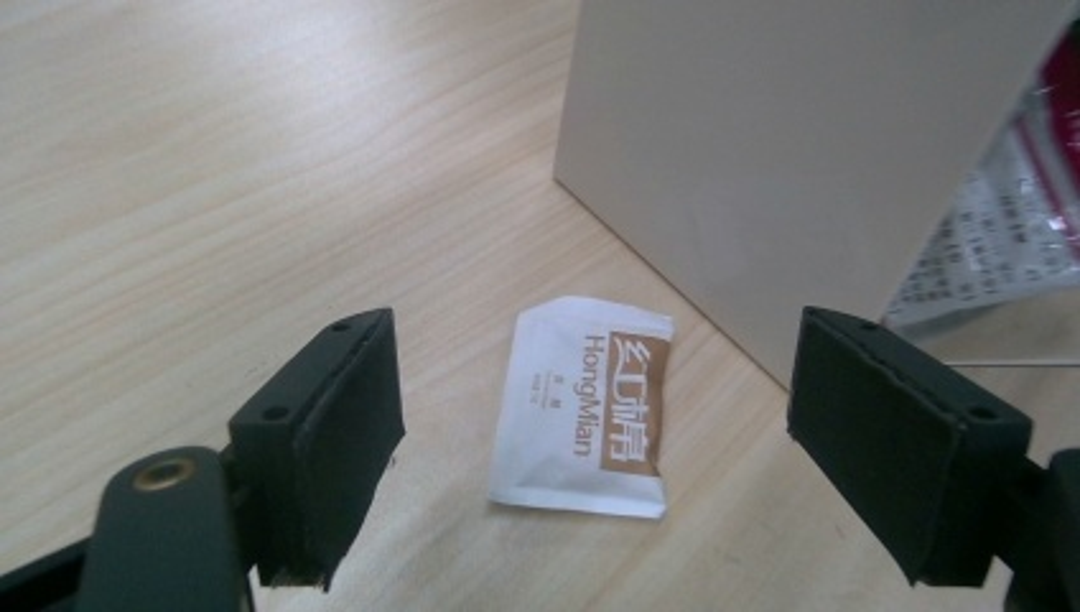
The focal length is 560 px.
What's the actual width across the thin white wrapper strip, in m? Answer in JSON.
Answer:
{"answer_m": 0.045}
Give an estimate of the overall length of the thin white wrapper strip. Report lengths in m. Answer in JSON.
Answer:
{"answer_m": 0.065}
